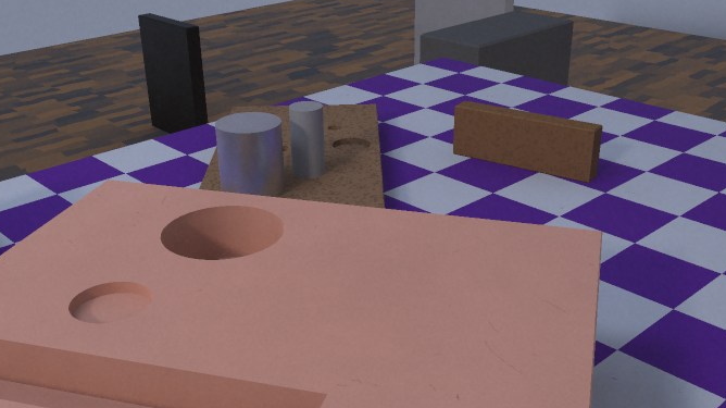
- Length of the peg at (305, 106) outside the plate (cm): 4.1 centimetres
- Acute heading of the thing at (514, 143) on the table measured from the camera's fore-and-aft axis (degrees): 55°
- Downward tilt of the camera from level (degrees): 24°
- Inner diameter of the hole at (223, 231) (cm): 4.8 centimetres
